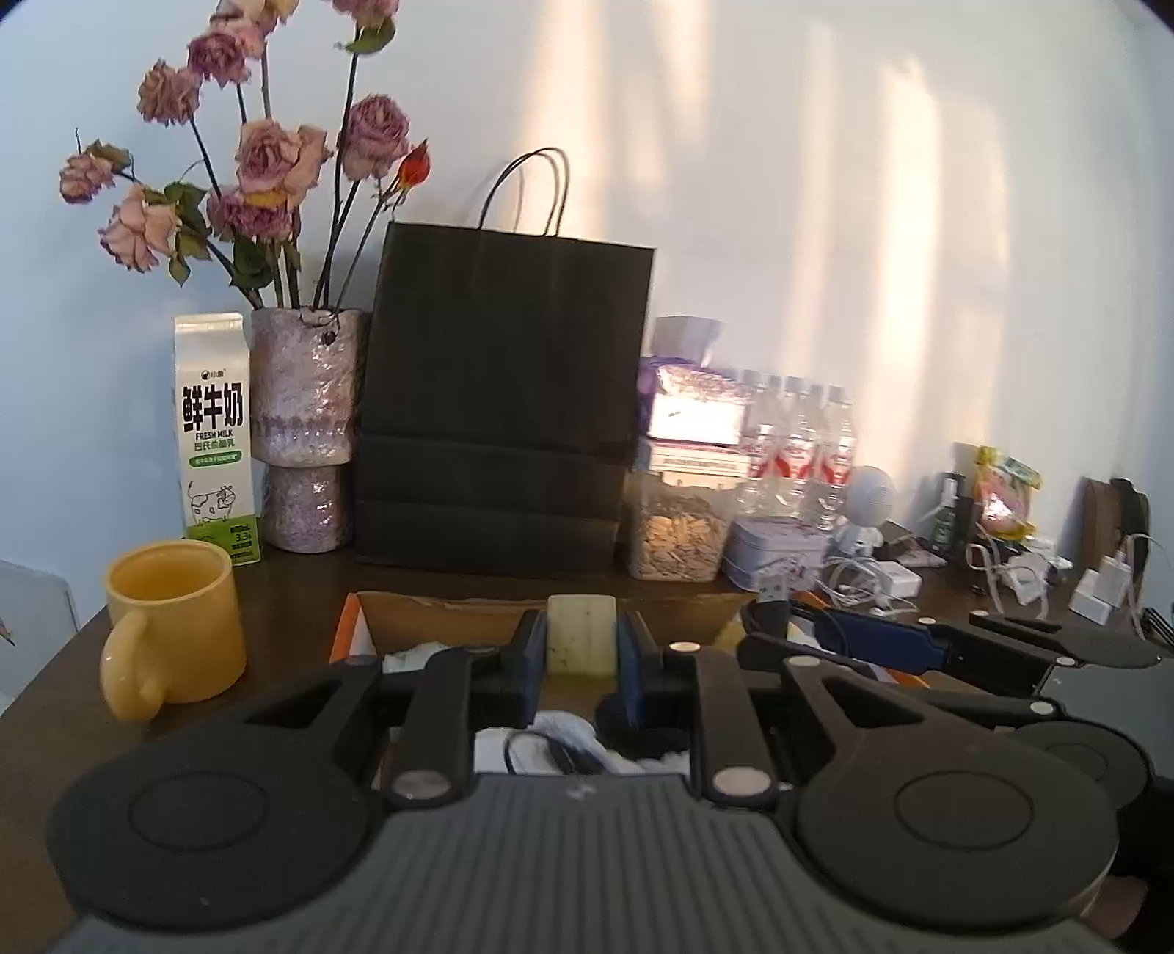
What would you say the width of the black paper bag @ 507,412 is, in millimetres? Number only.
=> 257
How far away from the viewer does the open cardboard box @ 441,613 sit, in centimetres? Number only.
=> 32.7
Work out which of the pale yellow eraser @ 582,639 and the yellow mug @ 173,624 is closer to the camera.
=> pale yellow eraser
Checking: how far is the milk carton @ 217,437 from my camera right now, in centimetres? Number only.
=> 40.7
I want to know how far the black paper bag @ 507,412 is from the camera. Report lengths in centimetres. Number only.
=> 49.8
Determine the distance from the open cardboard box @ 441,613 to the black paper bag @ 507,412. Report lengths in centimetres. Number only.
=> 22.6
